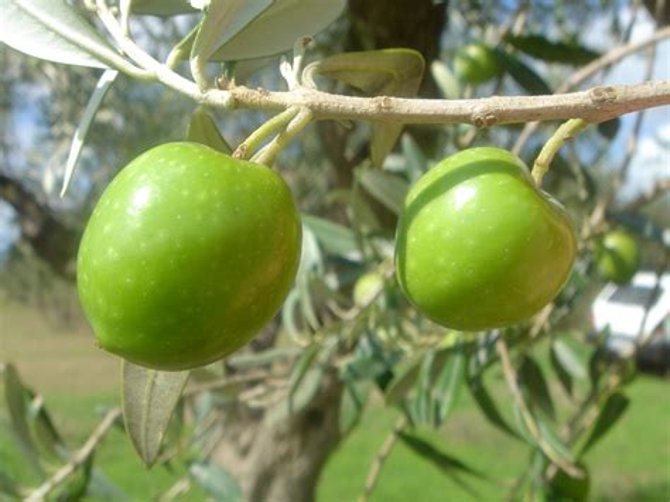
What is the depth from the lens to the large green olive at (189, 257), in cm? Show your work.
Edge pixels: (186, 141), (186, 370)
Physical span across the line of sight ≈ 2.2 cm
Span in pixels = 370 − 141 = 229 px
Focal length ≈ 680 px
Distance from the camera = focal length × physical span ÷ span in pixels = 680 × 2.2 ÷ 229 = 6.5 cm
